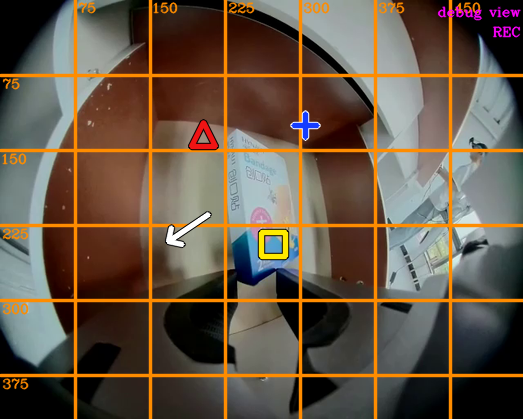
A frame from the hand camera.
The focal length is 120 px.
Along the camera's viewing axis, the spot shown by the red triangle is 11cm out.
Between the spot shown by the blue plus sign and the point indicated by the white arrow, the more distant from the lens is the spot shown by the blue plus sign.
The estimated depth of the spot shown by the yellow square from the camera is 10cm.
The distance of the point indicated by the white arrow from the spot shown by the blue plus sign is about 19cm.
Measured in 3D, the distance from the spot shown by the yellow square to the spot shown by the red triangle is 13cm.
